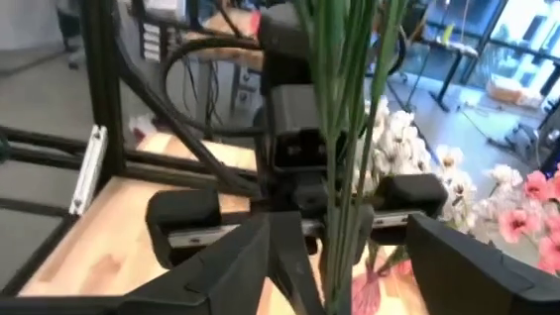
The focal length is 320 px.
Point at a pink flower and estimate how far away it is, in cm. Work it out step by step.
Pixel: (518, 222)
Edges: (500, 233), (530, 215)
Apparent size = √((530 − 500)² + (233 − 215)²) = 35 px
Physical size ≈ 3.1 cm
Depth = focal length × physical size ÷ apparent size = 320 × 3.1 ÷ 35 = 28.3 cm
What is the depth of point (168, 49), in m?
1.564
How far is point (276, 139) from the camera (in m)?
0.187
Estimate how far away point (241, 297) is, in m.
0.075
